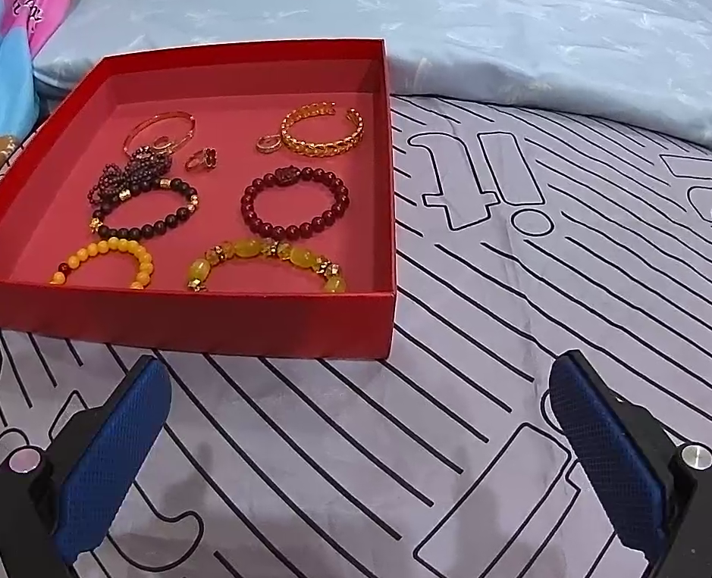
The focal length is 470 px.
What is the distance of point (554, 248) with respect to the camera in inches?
9.84

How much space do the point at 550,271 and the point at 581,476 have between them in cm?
11.3

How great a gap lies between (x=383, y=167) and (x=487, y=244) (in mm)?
72

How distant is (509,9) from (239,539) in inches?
19.48

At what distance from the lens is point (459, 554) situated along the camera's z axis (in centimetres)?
15.9

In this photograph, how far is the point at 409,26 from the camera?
1.186 ft

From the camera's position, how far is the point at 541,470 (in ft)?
0.58

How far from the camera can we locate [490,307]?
0.751 feet

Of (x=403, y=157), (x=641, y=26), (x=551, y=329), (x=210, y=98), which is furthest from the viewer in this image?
(x=641, y=26)

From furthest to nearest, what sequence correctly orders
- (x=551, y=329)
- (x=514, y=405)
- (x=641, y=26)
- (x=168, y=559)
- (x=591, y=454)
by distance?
(x=641, y=26) → (x=551, y=329) → (x=514, y=405) → (x=168, y=559) → (x=591, y=454)

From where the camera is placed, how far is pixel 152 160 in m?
0.29

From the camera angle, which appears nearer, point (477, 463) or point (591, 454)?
point (591, 454)

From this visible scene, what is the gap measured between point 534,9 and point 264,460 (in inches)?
18.97

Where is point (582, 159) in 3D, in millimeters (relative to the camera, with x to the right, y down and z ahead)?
(163, -89, 301)

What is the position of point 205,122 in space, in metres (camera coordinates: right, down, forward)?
(-0.116, -0.125, 0.331)

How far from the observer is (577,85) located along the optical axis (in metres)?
0.32

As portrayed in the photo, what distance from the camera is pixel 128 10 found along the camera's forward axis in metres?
0.41

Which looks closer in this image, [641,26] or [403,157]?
[403,157]

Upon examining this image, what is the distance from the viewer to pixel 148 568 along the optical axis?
15.3 centimetres

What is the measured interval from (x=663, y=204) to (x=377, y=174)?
20.1 centimetres

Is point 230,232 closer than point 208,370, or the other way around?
point 208,370

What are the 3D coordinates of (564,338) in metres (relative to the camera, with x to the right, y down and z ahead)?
(0.102, 0.026, 0.215)

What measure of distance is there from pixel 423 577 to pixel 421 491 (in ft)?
0.12
